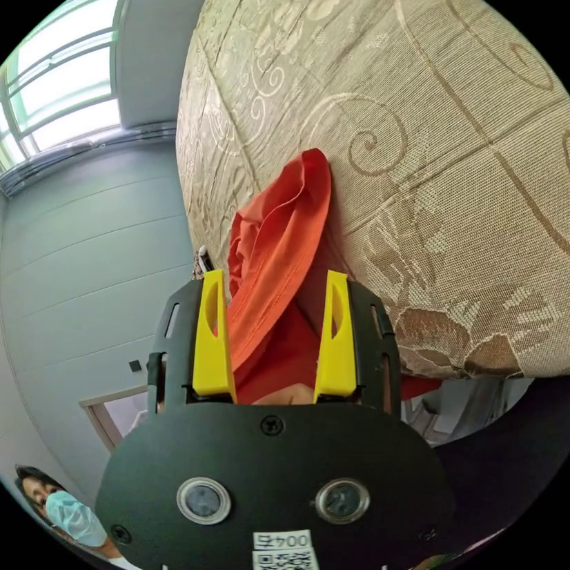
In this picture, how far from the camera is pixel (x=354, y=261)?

22 cm

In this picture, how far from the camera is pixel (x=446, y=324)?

14 cm

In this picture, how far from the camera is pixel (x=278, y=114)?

24 cm

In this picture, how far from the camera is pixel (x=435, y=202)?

12 cm

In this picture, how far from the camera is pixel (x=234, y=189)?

46 cm

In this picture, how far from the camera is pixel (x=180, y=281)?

190 cm

